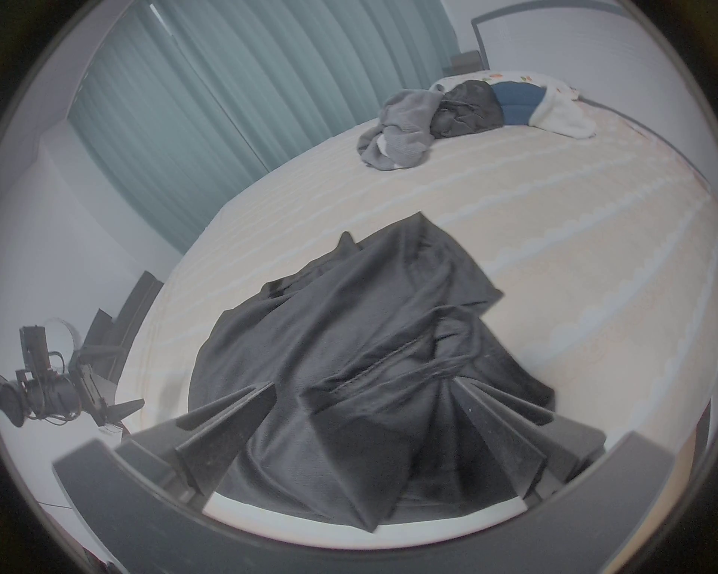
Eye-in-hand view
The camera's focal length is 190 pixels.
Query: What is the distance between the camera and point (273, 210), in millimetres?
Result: The camera is 459 millimetres from point (273, 210).
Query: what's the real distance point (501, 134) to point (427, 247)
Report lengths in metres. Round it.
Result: I'd say 0.36 metres.
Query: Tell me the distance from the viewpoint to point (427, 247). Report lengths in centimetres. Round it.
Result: Roughly 16 centimetres from the viewpoint.
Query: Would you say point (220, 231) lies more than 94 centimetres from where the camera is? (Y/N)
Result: N
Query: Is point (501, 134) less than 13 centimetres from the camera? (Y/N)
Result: N
